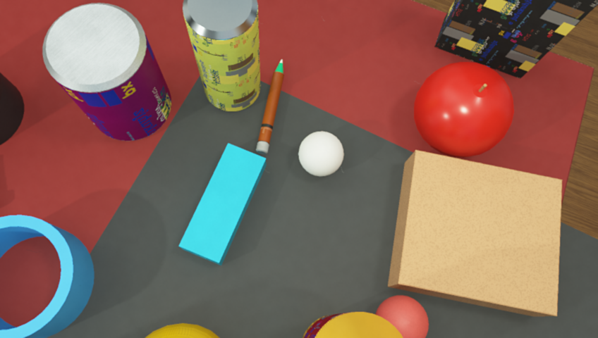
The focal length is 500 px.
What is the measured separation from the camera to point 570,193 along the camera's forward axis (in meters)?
1.347

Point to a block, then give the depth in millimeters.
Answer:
(223,204), 424 millimeters

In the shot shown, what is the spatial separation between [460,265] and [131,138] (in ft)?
0.992

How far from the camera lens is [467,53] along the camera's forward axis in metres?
0.495

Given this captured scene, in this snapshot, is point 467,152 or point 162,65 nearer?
point 467,152

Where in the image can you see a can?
(108, 70)

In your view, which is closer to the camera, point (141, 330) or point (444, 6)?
point (141, 330)

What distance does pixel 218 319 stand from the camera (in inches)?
16.46

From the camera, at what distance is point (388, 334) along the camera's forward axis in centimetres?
29.6

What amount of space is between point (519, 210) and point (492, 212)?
0.076 ft

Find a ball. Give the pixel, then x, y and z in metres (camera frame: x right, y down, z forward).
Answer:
[321,153], at (0.019, -0.013, 0.425)

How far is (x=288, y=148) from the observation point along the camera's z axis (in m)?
0.465

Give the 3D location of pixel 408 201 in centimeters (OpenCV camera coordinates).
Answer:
(9.2, 2.7, 42.0)

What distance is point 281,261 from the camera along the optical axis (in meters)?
0.435

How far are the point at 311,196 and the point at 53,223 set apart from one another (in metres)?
0.225

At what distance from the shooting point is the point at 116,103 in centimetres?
38.1

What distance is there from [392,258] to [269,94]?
0.188 m

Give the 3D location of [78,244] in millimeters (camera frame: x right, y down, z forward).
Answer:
(-181, 62, 411)

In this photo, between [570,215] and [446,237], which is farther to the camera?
[570,215]

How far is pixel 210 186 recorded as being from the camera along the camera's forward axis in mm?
428
